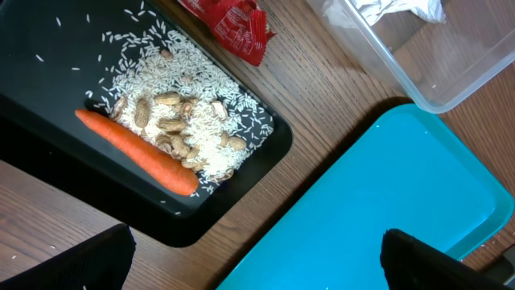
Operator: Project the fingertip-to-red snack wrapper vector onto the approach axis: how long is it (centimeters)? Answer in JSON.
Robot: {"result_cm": 16.4}
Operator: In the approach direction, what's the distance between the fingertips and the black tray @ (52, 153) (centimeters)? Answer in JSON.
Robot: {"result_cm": 15.5}
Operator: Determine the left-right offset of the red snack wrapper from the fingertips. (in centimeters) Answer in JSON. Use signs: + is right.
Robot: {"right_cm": -1.8}
